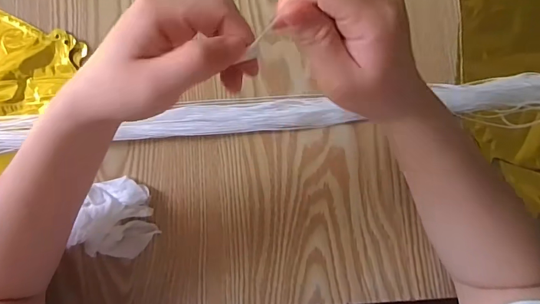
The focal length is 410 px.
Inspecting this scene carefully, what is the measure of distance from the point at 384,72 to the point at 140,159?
0.799ft

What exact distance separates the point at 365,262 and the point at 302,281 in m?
0.06

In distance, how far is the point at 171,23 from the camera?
0.631 feet

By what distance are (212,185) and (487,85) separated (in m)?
0.28

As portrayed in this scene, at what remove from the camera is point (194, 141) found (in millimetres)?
385

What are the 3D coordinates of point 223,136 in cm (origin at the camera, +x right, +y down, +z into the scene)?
(-4.7, -1.6, 38.9)

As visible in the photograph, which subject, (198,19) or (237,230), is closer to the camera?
(198,19)

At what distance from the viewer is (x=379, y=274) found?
1.349 ft

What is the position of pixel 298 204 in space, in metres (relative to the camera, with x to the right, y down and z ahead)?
(0.024, 0.048, 0.399)

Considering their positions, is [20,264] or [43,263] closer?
[20,264]

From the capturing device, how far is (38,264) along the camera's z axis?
0.30 meters

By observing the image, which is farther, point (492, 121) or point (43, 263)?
point (492, 121)

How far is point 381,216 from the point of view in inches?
16.25

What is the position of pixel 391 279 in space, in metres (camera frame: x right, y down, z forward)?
(0.109, 0.117, 0.413)

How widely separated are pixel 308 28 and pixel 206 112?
0.19m

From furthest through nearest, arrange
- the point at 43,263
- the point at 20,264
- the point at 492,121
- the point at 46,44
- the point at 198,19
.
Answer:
the point at 492,121 > the point at 46,44 > the point at 43,263 > the point at 20,264 > the point at 198,19

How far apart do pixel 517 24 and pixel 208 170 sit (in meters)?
0.34

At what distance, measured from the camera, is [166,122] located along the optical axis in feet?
1.22

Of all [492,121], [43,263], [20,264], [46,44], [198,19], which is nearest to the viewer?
[198,19]

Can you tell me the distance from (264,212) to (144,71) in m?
0.23

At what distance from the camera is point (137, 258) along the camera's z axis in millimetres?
378

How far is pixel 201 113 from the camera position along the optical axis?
0.38 m

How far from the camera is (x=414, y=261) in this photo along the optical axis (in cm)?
41.7
